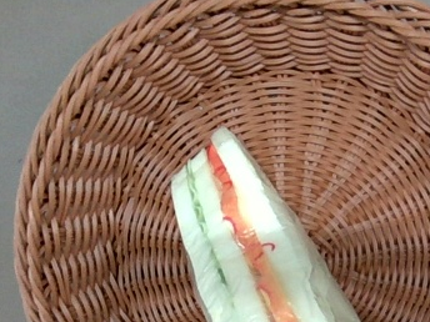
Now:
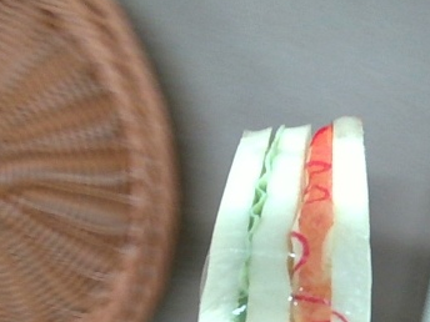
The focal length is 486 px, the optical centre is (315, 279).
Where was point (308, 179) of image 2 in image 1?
moved
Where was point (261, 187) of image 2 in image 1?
moved
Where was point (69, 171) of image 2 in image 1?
[402, 240]
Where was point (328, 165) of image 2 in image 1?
moved
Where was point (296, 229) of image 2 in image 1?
moved
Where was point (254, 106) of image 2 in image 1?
out of view
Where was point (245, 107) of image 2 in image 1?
out of view
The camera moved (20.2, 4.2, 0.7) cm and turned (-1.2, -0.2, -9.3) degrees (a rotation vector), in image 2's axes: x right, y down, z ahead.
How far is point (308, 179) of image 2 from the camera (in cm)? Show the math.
Same point in image 1: it moved, so can't triangulate
Depth ≈ 15.6 cm
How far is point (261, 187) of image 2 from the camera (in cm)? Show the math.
Same point in image 1: it moved, so can't triangulate
Depth ≈ 15.6 cm
